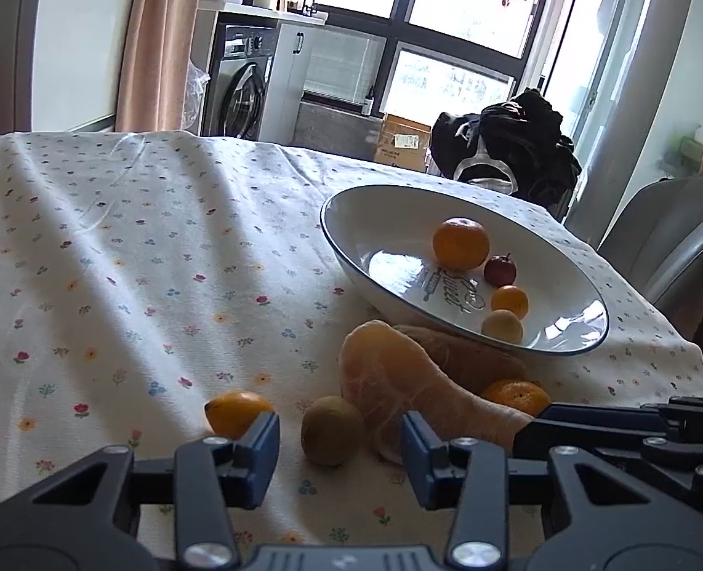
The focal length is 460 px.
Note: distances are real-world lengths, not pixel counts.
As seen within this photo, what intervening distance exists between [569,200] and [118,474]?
1.436 meters

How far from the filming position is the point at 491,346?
0.214m

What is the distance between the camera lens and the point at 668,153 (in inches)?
44.52

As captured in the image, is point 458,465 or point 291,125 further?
point 291,125

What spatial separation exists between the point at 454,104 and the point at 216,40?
173.2cm

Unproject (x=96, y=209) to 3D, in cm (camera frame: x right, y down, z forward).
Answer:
(-19.1, -6.0, 30.4)

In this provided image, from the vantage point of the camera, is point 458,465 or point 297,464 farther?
point 297,464

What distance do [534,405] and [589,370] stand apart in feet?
0.419

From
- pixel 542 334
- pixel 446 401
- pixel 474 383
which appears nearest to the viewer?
pixel 446 401

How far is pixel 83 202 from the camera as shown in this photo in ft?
1.018

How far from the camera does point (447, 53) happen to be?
2504mm

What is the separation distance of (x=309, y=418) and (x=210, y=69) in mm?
1632

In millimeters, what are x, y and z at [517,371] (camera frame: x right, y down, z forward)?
(81, 41, 211)

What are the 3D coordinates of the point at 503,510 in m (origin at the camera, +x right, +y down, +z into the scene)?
(0.026, 0.038, 0.069)

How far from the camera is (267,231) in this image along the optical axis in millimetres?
333

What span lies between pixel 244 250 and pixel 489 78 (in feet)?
9.061

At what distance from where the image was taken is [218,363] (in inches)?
8.37

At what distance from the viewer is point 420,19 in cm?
244.1

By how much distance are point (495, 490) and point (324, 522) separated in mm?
102

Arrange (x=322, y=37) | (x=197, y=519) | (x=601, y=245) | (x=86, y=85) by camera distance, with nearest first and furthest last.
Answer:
1. (x=197, y=519)
2. (x=86, y=85)
3. (x=601, y=245)
4. (x=322, y=37)

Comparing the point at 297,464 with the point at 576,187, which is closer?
the point at 297,464

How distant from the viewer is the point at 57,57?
29.29 inches

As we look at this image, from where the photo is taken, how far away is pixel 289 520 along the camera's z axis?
15.1 centimetres
